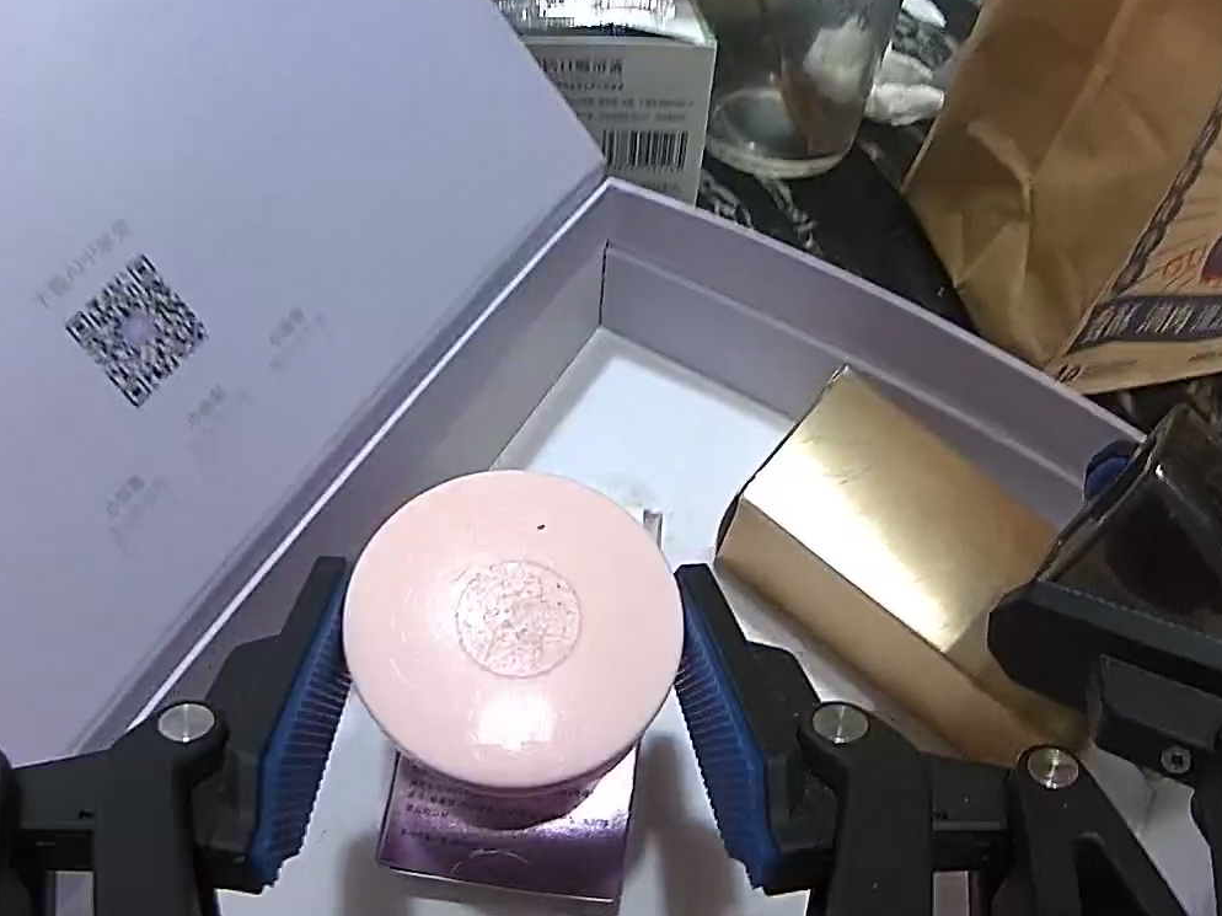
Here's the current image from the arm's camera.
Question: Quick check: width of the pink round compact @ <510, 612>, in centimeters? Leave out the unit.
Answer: 4.8

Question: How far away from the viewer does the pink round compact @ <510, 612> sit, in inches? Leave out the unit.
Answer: 4.1

